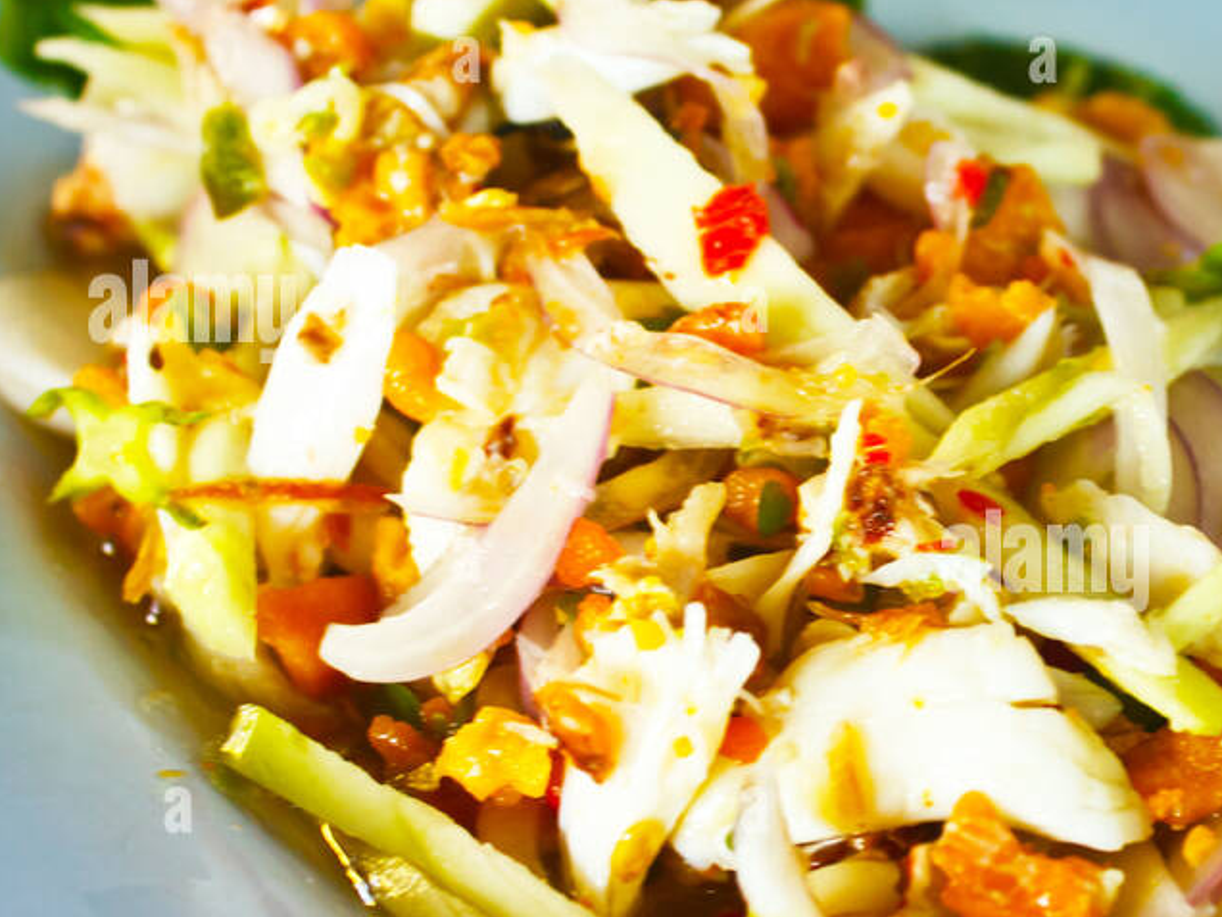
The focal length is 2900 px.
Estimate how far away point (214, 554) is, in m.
0.25
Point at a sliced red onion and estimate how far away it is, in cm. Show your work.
Location: (487, 562)
Endpoints: (373, 681), (610, 387)
Size in pixels = sqrt((610 - 373)^2 + (681 - 387)^2) = 378 px
Physical size ≈ 3.2 cm
Distance from the camera = focal length * physical size / size in pixels = 2900 * 3.2 / 378 = 24.6 cm
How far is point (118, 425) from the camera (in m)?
0.26
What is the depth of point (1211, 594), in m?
0.24
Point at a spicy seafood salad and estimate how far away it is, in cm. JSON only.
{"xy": [955, 562], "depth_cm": 23.9}
